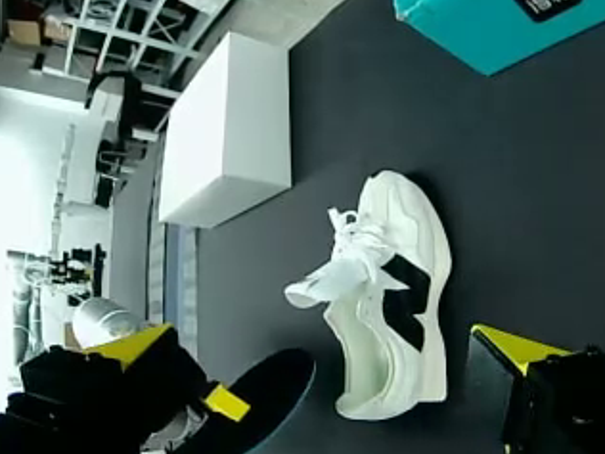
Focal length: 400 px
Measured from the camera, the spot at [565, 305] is 32 centimetres away.
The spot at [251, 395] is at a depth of 39 centimetres.
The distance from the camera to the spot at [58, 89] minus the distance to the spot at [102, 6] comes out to 97 centimetres.
